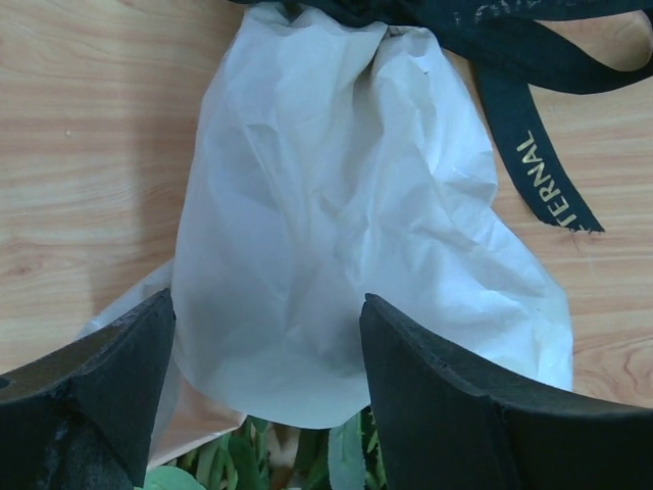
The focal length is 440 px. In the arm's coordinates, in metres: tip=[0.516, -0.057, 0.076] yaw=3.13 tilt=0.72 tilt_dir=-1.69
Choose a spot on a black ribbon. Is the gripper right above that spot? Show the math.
Black ribbon: pixel (536, 168)
Where the gripper would land: (266, 300)
Error right in the picture: about 0.136 m
Error up in the picture: about 0.047 m
Picture right, in the arm's axes = (cos(yaw), sin(yaw)) = (cos(3.13), sin(3.13)) = (-1.000, 0.012)
Picture up, in the arm's axes = (-sin(yaw), cos(yaw)) = (-0.012, -1.000)
Move = error right * picture right + error up * picture up = 0.136 * (-1.000, 0.012) + 0.047 * (-0.012, -1.000) = (-0.137, -0.045) m
Goal = tip + move = (0.516, -0.057) + (-0.137, -0.045) = (0.379, -0.102) m
Length of the move = sqrt((-0.137)^2 + (-0.045)^2) = 0.144 m
Lined up (within 0.02 m)? 0.144 >= 0.02, so no
